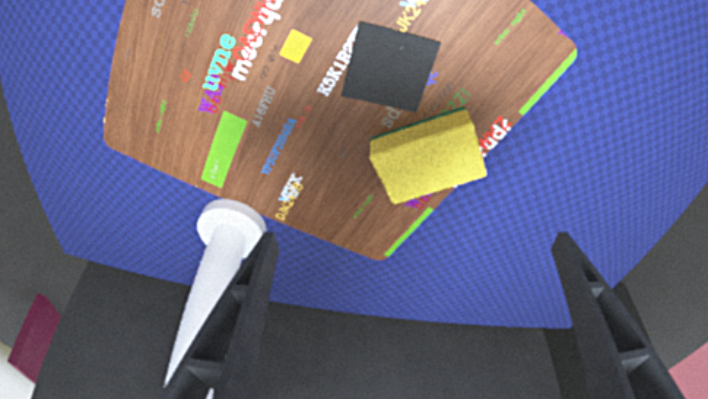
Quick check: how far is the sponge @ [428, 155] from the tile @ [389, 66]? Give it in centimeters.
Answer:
approx. 9.1 centimetres
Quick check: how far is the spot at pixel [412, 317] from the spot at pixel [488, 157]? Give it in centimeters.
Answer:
approx. 33.9 centimetres
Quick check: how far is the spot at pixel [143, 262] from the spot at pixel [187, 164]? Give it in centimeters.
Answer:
approx. 24.7 centimetres
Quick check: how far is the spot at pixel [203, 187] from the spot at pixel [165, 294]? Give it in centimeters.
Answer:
approx. 34.9 centimetres
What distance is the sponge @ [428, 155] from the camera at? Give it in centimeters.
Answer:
approx. 33.5 centimetres
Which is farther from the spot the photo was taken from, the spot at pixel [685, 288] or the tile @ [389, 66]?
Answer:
the spot at pixel [685, 288]
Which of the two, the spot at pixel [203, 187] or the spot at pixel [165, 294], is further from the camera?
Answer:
the spot at pixel [165, 294]
